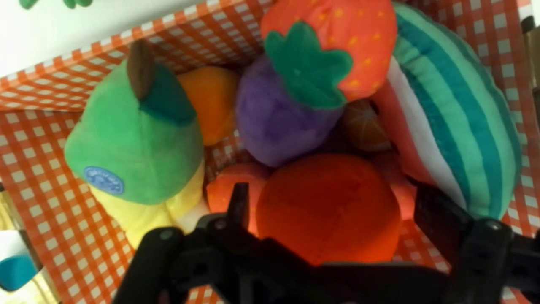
Is the surface at (151, 13) less than 40cm out from the lens? (Y/N) Answer: Y
What distance is the round plain red plush fruit seen at (329, 213) from the camera at? Answer: 14.2cm
What's the distance from my viewpoint to the green-striped plush watermelon wedge seen at (468, 114)? Answer: 12.0cm
